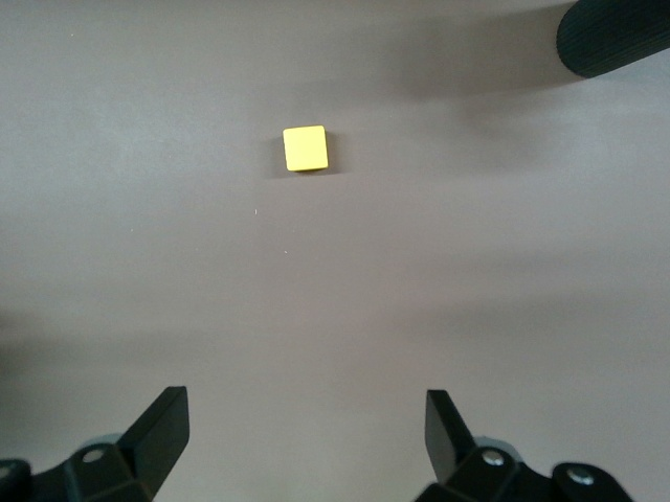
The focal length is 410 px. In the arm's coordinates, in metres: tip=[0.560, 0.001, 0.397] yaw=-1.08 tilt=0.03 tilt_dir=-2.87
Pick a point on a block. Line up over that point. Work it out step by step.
Block: at (305, 147)
Where the gripper would land: (328, 253)
Offset right in the picture: about -0.026 m
Offset up in the picture: about 0.138 m
Picture right, in the arm's axes = (cos(yaw), sin(yaw)) = (cos(-1.08), sin(-1.08)) = (0.471, -0.882)
Picture up, in the arm's axes = (-sin(yaw), cos(yaw)) = (0.882, 0.471)
Move = offset right * picture right + offset up * picture up = -0.026 * (0.471, -0.882) + 0.138 * (0.882, 0.471) = (0.109, 0.088) m
Goal = tip + move = (0.560, 0.001) + (0.109, 0.088) = (0.669, 0.089) m
Length of the move = sqrt(0.109^2 + 0.088^2) = 0.140 m
Lined up before the move (within 0.02 m)? 0.140 >= 0.02, so no
